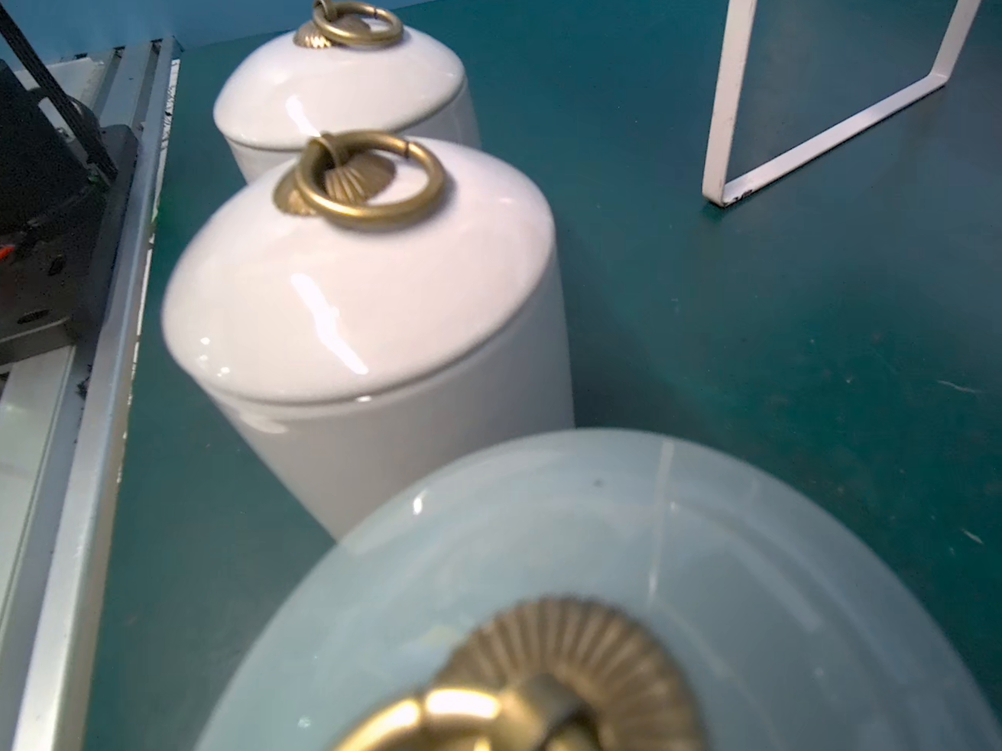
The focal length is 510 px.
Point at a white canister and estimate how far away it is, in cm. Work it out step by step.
Location: (355, 69)
Endpoints: (216, 99), (461, 63)
Size in pixels = sqrt((461 - 216)**2 + (99 - 63)**2) = 248 px
Real size ~ 7.5 cm
Depth = focal length * real size / size in pixels = 510 * 7.5 / 248 = 15.4 cm
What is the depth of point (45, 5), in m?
0.430
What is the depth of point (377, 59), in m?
0.150
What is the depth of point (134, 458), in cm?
17.7
